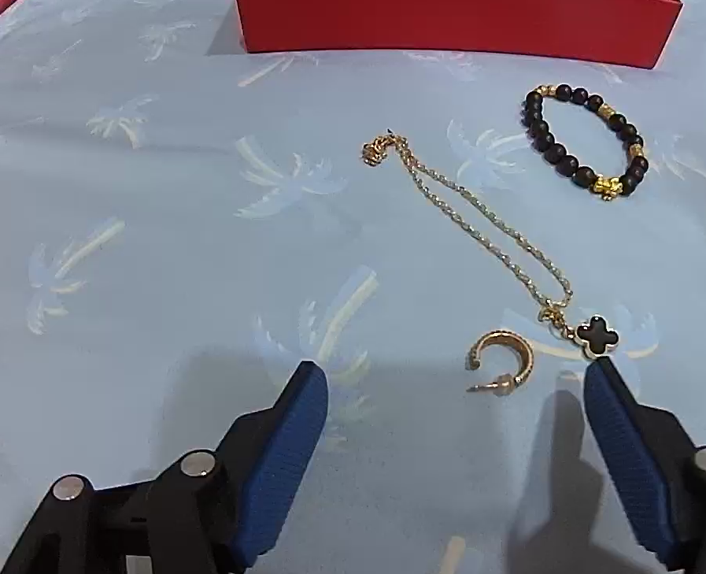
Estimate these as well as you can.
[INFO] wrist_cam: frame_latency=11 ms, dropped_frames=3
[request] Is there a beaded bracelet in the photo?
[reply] Yes, there is a bracelet with dark beads and gold-coloured accents.
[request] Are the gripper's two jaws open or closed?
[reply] Open
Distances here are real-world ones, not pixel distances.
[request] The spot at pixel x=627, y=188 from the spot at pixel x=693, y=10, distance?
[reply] 26.4 centimeters
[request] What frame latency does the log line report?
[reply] 11 ms
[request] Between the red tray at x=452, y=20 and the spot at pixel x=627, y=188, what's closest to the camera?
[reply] the spot at pixel x=627, y=188
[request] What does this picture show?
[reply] A gripper with blue-padded jaws is over a light blue patterned cloth with some jewelry and a red box-like object on it.
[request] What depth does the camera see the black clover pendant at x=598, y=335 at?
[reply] 13.2 centimeters
